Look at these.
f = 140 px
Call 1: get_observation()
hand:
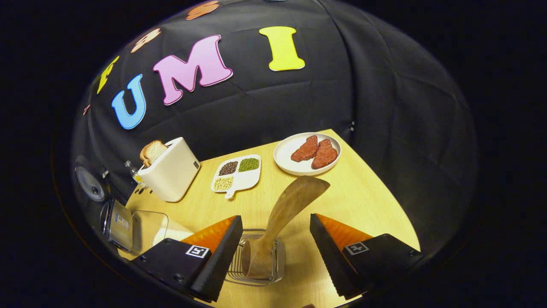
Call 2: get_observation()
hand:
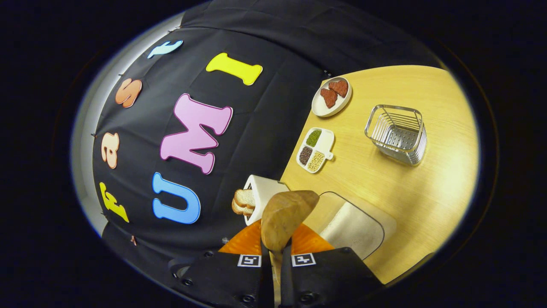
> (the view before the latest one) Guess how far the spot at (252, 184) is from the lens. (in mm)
343
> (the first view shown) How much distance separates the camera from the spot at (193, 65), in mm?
371
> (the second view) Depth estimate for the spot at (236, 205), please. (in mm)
382
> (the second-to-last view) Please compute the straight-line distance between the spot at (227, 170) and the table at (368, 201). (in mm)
402
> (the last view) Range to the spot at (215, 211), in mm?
629
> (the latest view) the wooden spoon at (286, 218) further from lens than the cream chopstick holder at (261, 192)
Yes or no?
no
